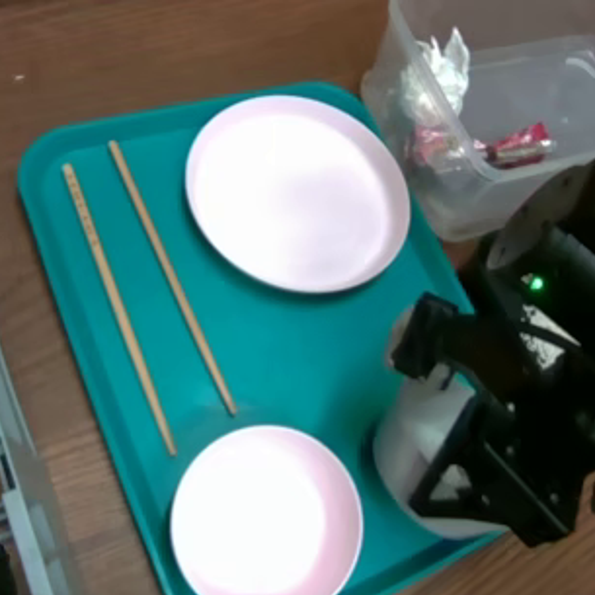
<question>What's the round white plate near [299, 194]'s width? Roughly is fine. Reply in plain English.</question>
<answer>About 19 centimetres across.</answer>
